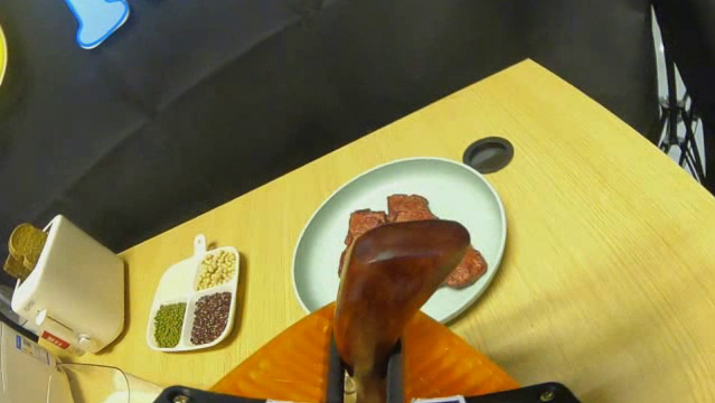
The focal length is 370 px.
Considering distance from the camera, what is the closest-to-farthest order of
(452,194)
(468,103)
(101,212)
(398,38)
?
(452,194) < (468,103) < (398,38) < (101,212)

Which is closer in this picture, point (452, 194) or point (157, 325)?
point (452, 194)

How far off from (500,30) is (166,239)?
72.3 centimetres

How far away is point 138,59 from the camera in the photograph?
0.484 metres

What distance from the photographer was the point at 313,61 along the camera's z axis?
0.545m

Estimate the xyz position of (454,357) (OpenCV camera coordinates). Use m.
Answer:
(0.031, 0.059, 0.105)

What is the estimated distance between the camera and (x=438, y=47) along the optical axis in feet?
1.768

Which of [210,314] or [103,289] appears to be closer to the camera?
[210,314]

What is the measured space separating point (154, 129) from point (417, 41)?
0.498 m

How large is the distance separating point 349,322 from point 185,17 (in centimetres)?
58.3

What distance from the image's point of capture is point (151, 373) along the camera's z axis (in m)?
0.374

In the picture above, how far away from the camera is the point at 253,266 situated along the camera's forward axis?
1.445ft

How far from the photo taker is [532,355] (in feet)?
0.722

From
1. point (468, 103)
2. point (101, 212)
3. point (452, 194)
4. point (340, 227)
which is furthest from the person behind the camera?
point (101, 212)

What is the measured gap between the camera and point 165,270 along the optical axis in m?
0.519

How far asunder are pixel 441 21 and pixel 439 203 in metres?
0.368

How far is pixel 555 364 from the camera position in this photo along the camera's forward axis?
0.676 feet

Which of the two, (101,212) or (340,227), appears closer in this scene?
(340,227)

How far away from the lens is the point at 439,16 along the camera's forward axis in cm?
50.0

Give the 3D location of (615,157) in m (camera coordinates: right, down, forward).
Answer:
(0.251, -0.039, 0.283)

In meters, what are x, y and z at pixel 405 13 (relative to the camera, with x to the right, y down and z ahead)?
(0.078, -0.335, 0.498)

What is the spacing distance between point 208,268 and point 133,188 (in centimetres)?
34.2

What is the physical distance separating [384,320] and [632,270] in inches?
9.40
